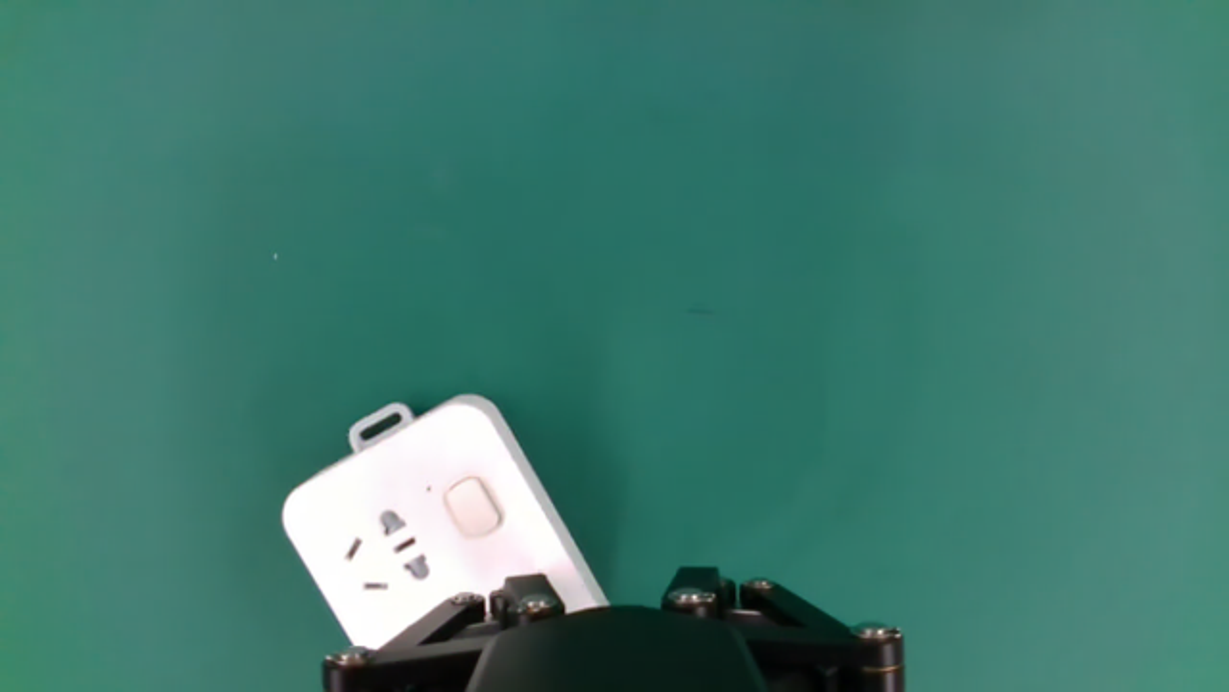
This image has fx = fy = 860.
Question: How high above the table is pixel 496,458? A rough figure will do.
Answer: 27 millimetres

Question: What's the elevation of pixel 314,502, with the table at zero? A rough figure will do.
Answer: 28 millimetres

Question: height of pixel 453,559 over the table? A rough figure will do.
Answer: 27 millimetres

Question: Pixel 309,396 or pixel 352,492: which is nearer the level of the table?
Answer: pixel 309,396

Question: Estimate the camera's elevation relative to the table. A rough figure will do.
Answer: 300 millimetres

